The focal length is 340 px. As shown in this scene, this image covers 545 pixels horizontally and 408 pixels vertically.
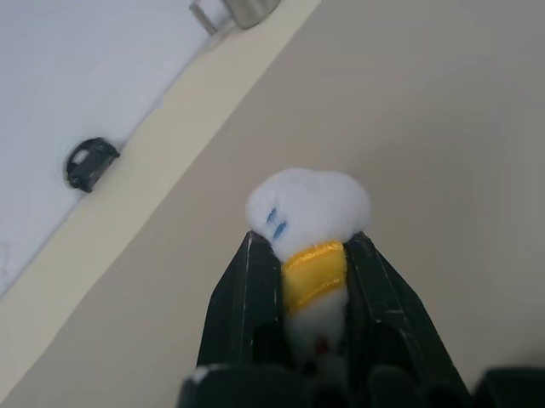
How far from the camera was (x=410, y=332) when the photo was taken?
0.06 metres

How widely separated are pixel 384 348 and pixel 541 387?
0.92 inches

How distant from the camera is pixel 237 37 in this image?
1.619 ft

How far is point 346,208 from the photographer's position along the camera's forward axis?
82 mm

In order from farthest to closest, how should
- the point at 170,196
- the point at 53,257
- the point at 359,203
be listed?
the point at 53,257, the point at 170,196, the point at 359,203

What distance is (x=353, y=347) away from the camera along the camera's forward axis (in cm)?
6.7

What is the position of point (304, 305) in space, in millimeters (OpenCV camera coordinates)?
(7, 20, 69)

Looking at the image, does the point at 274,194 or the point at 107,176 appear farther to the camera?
the point at 107,176

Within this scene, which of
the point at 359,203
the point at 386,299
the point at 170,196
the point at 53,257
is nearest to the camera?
the point at 386,299

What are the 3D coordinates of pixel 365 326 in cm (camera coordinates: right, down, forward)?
(1.8, 2.3, 6.3)

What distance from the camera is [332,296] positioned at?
2.76 inches

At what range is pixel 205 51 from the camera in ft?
1.80

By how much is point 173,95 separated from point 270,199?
49.7 centimetres

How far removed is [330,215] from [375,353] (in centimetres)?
3.1

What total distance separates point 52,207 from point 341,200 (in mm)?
564

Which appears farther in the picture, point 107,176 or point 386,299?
point 107,176

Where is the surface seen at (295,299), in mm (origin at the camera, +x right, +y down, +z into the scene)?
(5, 19, 70)

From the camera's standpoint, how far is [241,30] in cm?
49.8

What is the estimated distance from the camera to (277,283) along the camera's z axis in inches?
2.61

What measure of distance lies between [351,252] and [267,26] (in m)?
0.45

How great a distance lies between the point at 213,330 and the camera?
61 millimetres

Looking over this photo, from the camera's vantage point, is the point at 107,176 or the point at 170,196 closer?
the point at 170,196

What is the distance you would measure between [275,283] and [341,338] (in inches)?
0.76
